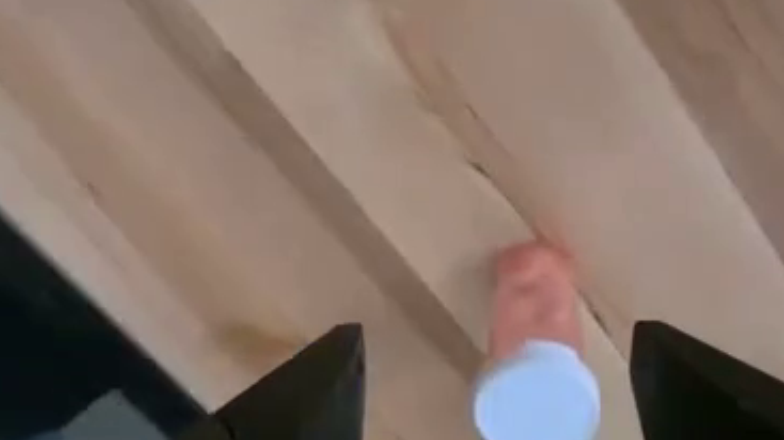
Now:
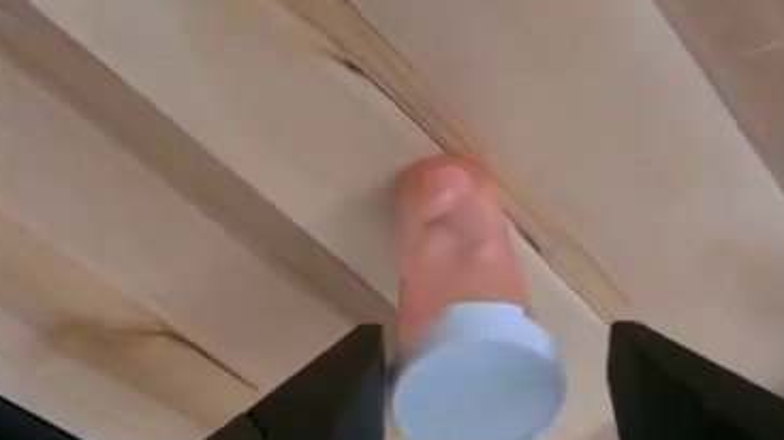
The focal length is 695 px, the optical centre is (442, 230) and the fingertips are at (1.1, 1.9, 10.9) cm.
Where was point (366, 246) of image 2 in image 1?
[470, 305]
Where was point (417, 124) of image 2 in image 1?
[520, 216]
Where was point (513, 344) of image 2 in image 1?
[565, 373]
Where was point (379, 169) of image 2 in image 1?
[487, 246]
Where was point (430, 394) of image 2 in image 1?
[505, 399]
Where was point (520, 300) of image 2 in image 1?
[576, 347]
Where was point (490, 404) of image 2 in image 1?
[545, 416]
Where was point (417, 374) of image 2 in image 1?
[494, 387]
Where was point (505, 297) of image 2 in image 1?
[565, 341]
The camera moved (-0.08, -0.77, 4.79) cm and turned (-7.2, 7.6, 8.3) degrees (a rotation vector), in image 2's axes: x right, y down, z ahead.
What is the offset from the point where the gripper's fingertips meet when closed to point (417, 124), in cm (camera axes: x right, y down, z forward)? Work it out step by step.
Match in image 1: (520, 216)
Lens distortion: small
Corrected for the turn = (520, 216) rotated by (7.2, -7.6, -8.3) degrees = (419, 124)
Disparity in x = 419 - 417 = 2 px, too small to triangulate
Depth by eye ≈ 14.7 cm
Right of the camera = (x - centre x) × depth / focal length = (417 - 442) × 14.7 / 695 = -0.5 cm
Down from the camera = (y - centre y) × depth / focal length = (124 - 230) × 14.7 / 695 = -2.2 cm
From the fingertips = (right, down, depth) - fingertips = (-0.5, -2.2, 14.7) - (1.1, 1.9, 10.9) = (-1.6, -4.1, 3.8) cm
Between the fingers? no
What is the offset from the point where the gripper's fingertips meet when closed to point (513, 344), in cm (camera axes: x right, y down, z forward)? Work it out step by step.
Match in image 1: (565, 373)
Lens distortion: small
Corrected for the turn = (565, 373) rotated by (7.2, -7.6, -8.3) degrees = (483, 270)
Disparity in y = 270 - 344 = -74 px
Pixels from centre = 270 - 230 = 40 px
Depth = (focal length × move down - pixels from centre × move ahead) / disparity = (695 × (-0.77) - 40 × 4.79) / (-74) = (-535.15 - 191.6) / (-74) = -726.75 / (-74) = 9.8 cm
Right of the camera = (x - centre x) × depth / focal length = (513 - 442) × 9.8 / 695 = 1.0 cm
Down from the camera = (y - centre y) × depth / focal length = (344 - 230) × 9.8 / 695 = 1.6 cm
From the fingertips = (right, down, depth) - fingertips = (1.0, 1.6, 9.8) - (1.1, 1.9, 10.9) = (-0.1, -0.3, -1.1) cm
Between the fingers? yes
